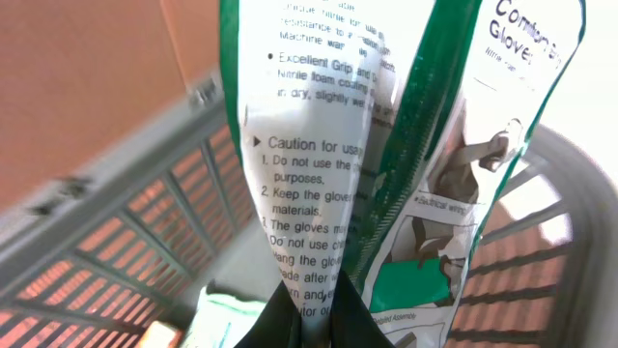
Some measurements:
Checking: how far is the surface at column 193, row 215 from my camera right now?

11.1 inches.

Checking: how far is the surface at column 247, row 310 from my camera right now?

14.1 inches.

Checking: how far is the surface at column 78, row 226 from my camera right now?

7.0 inches.

